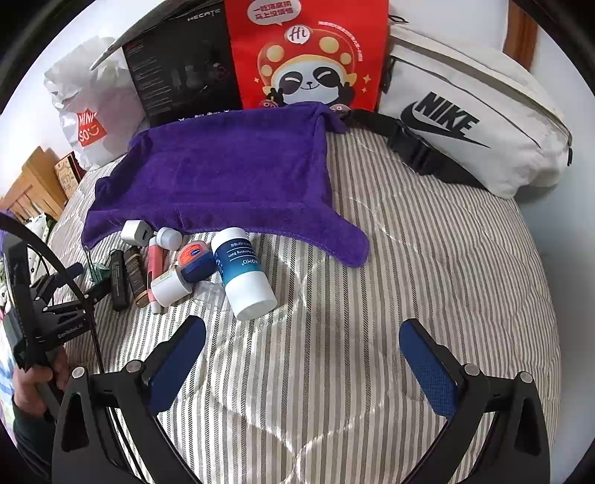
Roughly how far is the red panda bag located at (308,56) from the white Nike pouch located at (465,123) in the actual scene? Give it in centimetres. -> 24.1 centimetres.
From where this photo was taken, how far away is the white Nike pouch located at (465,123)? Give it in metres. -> 0.214 metres.
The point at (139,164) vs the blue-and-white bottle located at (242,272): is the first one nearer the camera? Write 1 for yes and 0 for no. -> 0
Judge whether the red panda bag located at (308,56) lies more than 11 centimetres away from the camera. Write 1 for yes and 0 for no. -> 1
